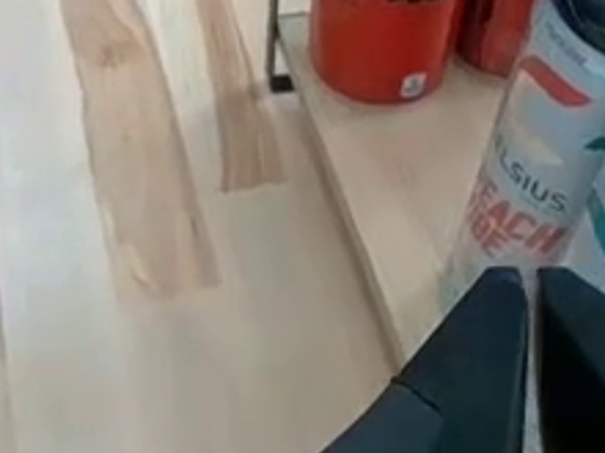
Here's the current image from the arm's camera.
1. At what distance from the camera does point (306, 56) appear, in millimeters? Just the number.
417
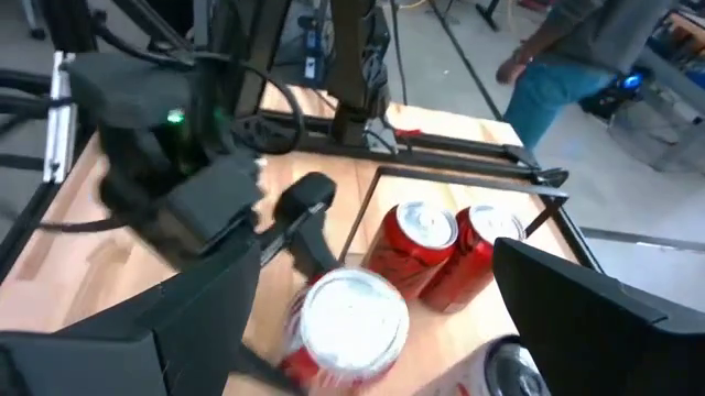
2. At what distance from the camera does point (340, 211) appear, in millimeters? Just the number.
507
